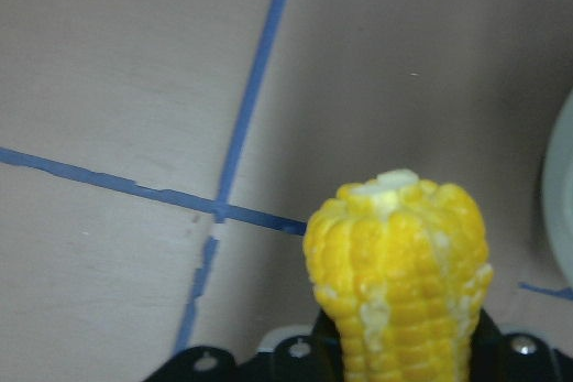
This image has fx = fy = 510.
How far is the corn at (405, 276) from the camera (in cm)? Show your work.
True span ≈ 4.3 cm
Opposite edges: (310, 276), (491, 276)
Apparent span = 491 − 310 = 181 px
Distance from the camera = focal length × true span ÷ apparent span = 510 × 4.3 ÷ 181 = 12.1 cm
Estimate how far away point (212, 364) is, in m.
0.105
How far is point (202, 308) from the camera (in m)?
0.378
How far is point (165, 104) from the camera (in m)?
0.363
